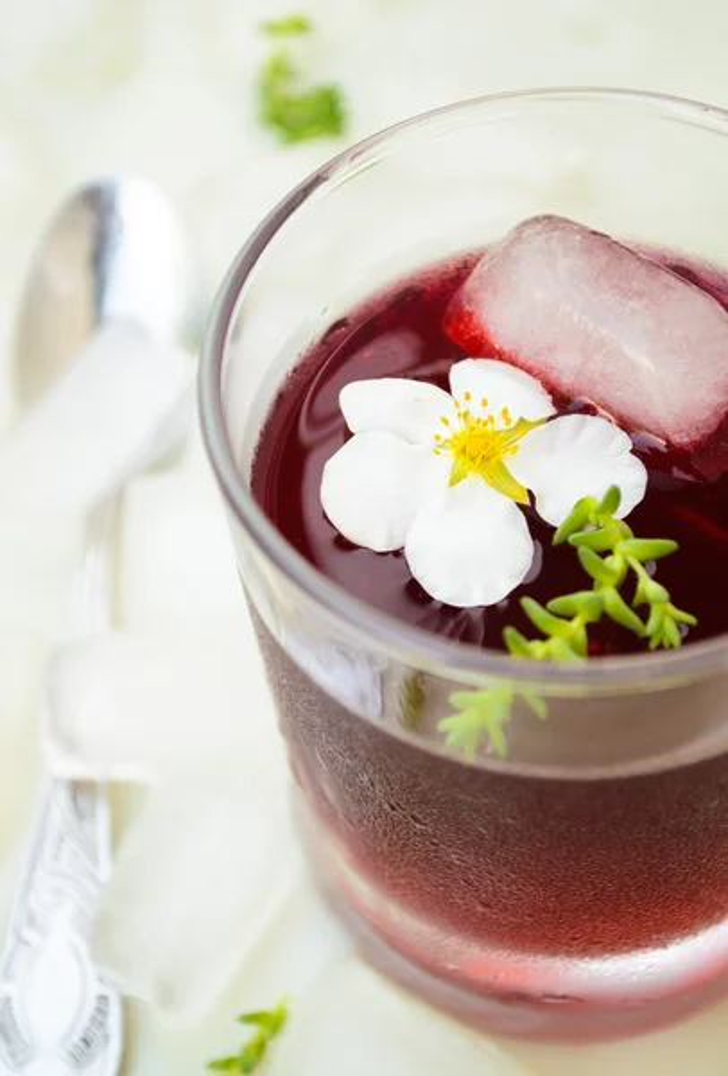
the white flower @ column 468, row 474 grip opening: 35 millimeters.
estimated width of the spoon bowl @ column 103, row 278: 29 millimeters.
the white petal @ column 578, row 465 grip opening: 15 millimeters.
